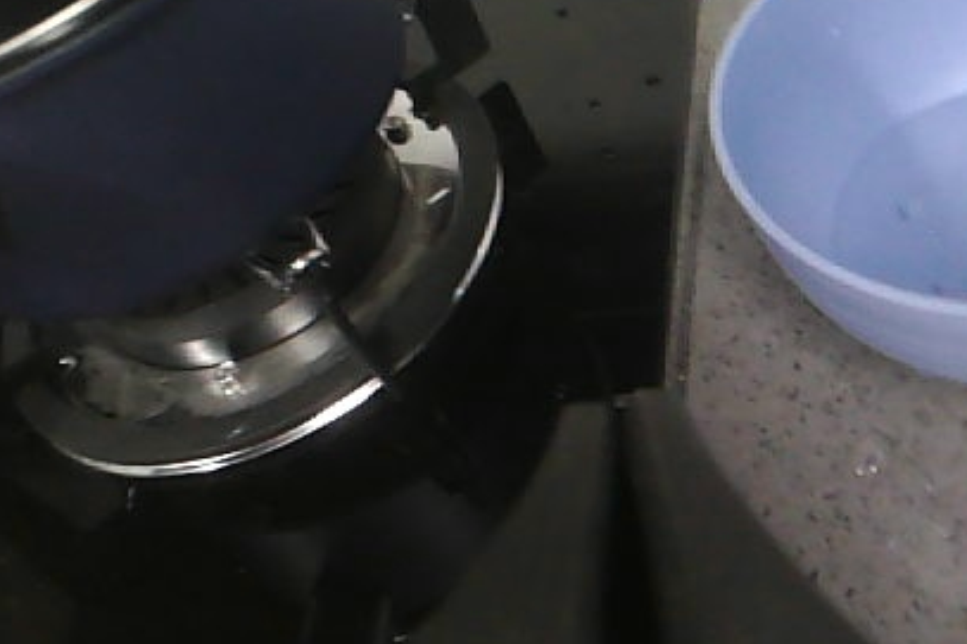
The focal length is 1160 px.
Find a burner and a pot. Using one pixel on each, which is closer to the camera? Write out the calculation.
Burner: at (200, 383), depth ~ 35.9 cm
Pot: at (131, 24), depth ~ 26.3 cm
Comparison: 26.3 < 35.9
Answer: pot
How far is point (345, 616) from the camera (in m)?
0.303
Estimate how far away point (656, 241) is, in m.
0.359
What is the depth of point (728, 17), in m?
0.437
